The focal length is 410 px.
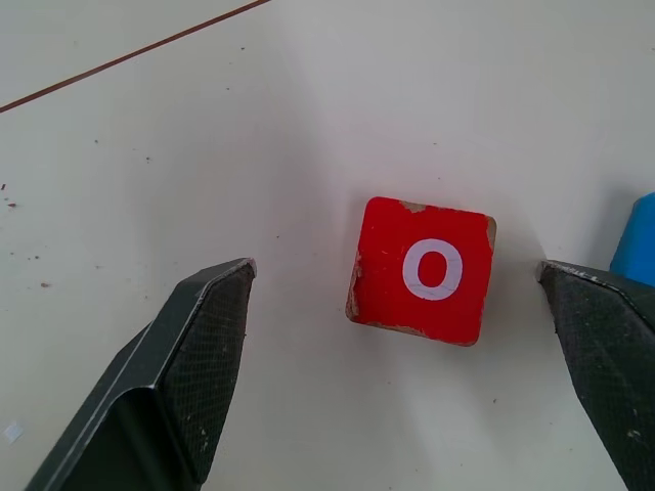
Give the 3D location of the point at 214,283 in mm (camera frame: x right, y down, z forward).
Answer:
(-21, 8, 79)

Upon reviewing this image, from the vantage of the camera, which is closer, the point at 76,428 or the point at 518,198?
the point at 76,428

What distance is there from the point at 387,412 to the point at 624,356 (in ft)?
0.18

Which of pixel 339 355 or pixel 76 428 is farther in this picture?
pixel 339 355

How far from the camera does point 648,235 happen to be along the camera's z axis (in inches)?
3.56

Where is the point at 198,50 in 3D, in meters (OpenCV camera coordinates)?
(-0.040, -0.062, 0.128)

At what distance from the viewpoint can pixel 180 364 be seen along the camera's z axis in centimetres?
6.3

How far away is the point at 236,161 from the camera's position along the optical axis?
0.12m

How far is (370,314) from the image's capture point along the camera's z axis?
0.10m

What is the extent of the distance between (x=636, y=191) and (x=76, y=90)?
16.9 centimetres

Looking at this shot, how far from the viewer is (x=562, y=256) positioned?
0.10 metres

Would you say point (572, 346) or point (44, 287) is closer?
point (572, 346)

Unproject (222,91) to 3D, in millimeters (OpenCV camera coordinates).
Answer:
(-31, -48, 125)

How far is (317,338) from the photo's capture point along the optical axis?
10.7 centimetres

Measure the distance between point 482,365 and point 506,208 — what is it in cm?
4.2

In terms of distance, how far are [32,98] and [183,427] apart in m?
0.13

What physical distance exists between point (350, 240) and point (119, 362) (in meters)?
0.07

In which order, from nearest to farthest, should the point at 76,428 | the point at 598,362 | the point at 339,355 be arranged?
1. the point at 76,428
2. the point at 598,362
3. the point at 339,355

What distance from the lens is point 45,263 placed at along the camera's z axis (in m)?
0.12

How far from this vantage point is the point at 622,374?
0.07m

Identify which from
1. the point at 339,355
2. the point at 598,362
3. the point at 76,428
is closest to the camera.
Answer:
the point at 76,428

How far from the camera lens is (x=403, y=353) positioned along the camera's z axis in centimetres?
10.6

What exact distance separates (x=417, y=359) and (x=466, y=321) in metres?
0.02
